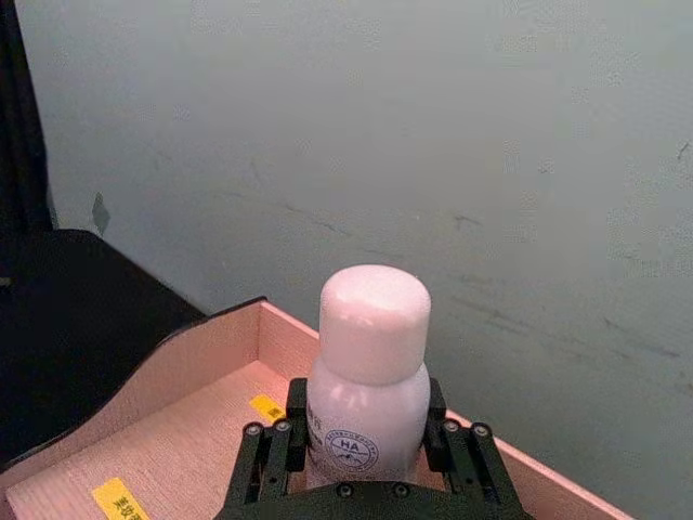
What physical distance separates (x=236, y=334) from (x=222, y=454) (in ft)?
0.28

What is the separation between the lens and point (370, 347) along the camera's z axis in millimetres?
118

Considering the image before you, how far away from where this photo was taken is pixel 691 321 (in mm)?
229

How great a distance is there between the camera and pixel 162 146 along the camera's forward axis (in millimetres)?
531

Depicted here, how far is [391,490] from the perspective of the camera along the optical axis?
0.337 feet

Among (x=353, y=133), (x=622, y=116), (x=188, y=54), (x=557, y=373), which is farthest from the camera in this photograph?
(x=188, y=54)

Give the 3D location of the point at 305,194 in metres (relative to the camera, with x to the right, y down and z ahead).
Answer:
(-0.035, -0.061, 0.393)

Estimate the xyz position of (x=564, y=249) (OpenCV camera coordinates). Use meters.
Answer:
(0.136, -0.007, 0.262)

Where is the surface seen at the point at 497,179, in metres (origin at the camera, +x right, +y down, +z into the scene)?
(0.100, -0.053, 0.277)

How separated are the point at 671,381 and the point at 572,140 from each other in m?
0.15

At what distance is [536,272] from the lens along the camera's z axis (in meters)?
0.28

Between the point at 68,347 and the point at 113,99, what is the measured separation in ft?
1.12

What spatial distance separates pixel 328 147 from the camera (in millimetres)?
362

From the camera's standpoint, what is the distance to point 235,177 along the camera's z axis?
1.487 feet

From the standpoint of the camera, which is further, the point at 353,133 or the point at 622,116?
the point at 353,133

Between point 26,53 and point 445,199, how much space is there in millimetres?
821

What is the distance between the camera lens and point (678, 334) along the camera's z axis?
234mm

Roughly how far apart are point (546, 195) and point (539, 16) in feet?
0.33

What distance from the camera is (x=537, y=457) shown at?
0.31 meters

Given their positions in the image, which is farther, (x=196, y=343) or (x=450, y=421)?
(x=196, y=343)

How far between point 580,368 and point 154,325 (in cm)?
45.6

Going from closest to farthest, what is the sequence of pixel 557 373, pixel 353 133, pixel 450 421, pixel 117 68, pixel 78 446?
pixel 450 421 < pixel 78 446 < pixel 557 373 < pixel 353 133 < pixel 117 68

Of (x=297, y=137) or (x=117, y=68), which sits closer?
(x=297, y=137)
